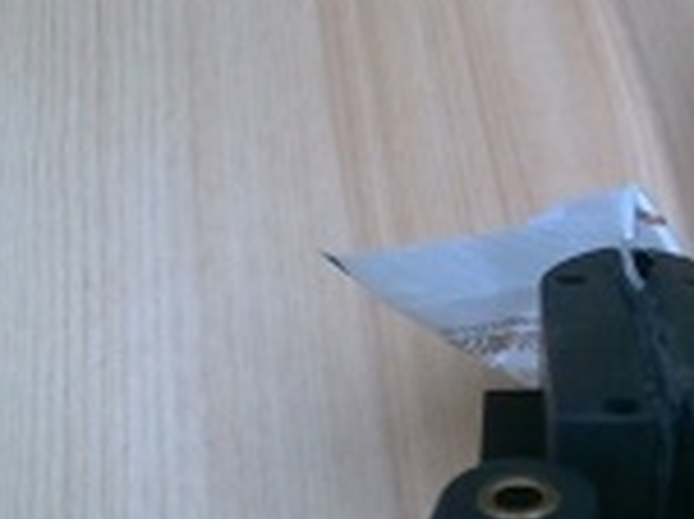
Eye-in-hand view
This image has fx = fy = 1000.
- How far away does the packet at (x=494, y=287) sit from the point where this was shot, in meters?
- 0.130 meters or so.
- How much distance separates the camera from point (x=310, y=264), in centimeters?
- Close to 17.6 centimeters.
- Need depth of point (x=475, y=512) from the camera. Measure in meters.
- That's 0.068 meters.
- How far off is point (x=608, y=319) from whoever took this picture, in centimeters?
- 9.0 centimeters, roughly.
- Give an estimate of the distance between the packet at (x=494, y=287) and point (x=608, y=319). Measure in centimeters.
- Roughly 4.0 centimeters.
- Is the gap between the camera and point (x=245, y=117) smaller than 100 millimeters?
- nope
